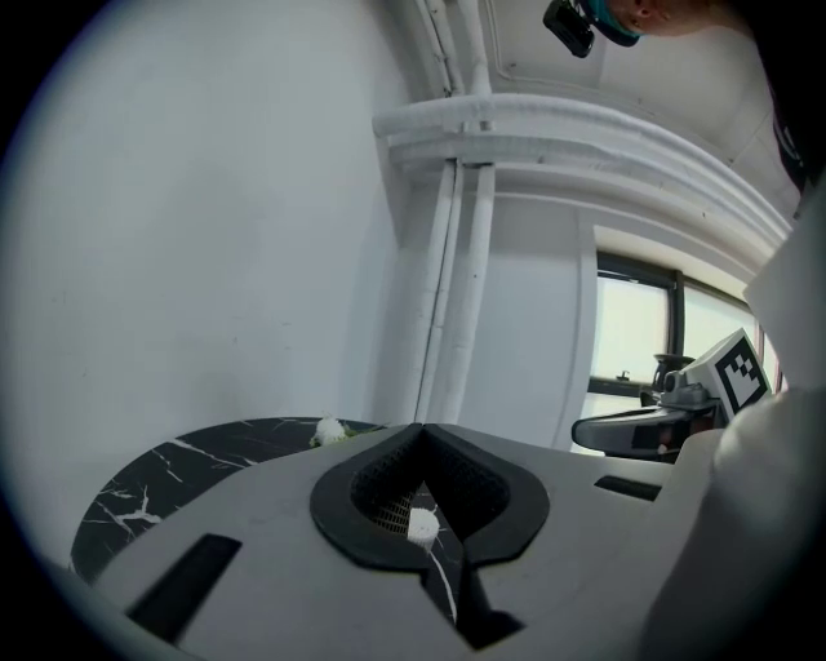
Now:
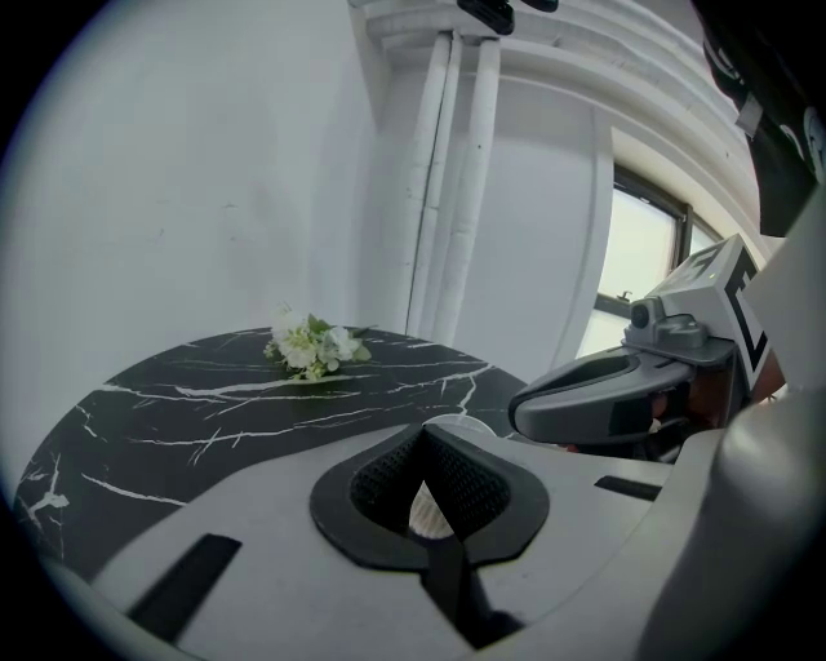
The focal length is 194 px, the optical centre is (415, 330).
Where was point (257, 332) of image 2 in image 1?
[299, 421]
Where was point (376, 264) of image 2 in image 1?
[392, 362]
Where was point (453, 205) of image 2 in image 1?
[454, 325]
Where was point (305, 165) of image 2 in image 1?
[341, 290]
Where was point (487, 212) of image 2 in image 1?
[485, 322]
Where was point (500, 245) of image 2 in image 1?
[496, 350]
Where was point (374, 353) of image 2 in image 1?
hidden
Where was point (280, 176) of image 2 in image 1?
[323, 301]
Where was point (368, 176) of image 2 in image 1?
[389, 289]
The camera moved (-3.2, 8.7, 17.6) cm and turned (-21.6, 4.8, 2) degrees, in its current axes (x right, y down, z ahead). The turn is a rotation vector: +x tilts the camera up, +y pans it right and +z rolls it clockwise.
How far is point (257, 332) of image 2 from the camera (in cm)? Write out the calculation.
Same point in image 1: (299, 421)
Lens distortion: too large to triangulate
Depth ≈ 37.5 cm
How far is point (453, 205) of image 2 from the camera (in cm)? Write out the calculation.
Same point in image 1: (454, 325)
Lens distortion: too large to triangulate
Depth ≈ 57.1 cm
